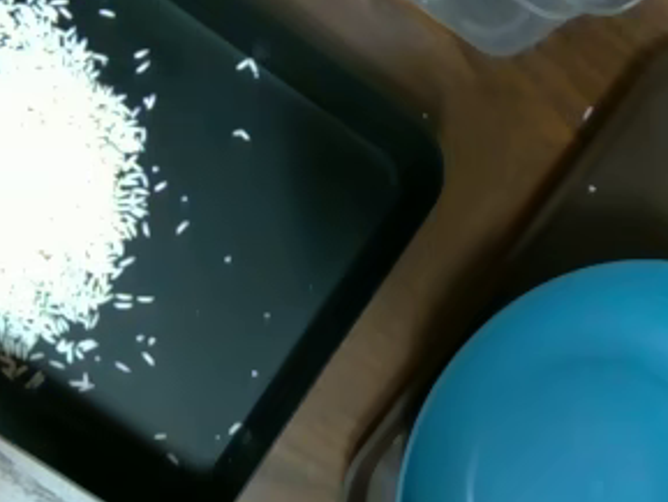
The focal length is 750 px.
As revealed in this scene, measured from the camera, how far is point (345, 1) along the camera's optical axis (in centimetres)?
33.4

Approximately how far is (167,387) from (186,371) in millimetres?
10

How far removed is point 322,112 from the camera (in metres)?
0.329

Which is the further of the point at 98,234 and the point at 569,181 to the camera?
the point at 569,181

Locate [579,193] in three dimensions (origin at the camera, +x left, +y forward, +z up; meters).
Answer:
(-0.112, 0.341, 0.026)

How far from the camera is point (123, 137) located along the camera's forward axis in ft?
1.042

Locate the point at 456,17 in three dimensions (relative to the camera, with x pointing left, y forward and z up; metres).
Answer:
(-0.053, 0.327, 0.101)

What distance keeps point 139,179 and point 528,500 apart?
0.716ft

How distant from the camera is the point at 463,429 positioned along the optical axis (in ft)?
1.038

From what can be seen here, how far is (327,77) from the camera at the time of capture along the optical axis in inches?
12.78

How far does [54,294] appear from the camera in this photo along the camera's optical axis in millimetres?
311

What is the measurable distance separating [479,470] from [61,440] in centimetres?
17.7

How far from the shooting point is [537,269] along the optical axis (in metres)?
0.337

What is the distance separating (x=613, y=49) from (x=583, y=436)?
0.179 meters

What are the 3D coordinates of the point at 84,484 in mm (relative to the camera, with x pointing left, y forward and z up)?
(100, 298, -93)

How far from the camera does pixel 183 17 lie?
1.061 feet

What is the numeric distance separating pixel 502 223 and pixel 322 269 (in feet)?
0.276

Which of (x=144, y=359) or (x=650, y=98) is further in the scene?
(x=650, y=98)

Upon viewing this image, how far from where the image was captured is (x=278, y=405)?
0.315 m

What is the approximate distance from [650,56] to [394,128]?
131mm
